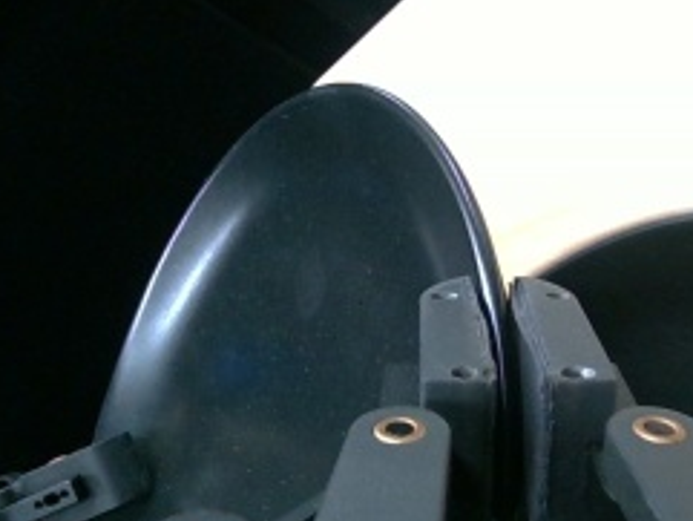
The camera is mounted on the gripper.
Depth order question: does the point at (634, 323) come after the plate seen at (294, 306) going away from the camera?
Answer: Nope
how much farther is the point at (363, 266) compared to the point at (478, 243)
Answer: 5.9 cm
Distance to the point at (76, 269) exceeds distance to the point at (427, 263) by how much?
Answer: 73.0 cm
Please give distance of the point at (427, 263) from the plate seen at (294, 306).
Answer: 5.9 cm
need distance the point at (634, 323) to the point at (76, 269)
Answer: 82.4 cm
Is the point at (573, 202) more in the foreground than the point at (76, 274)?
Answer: Yep
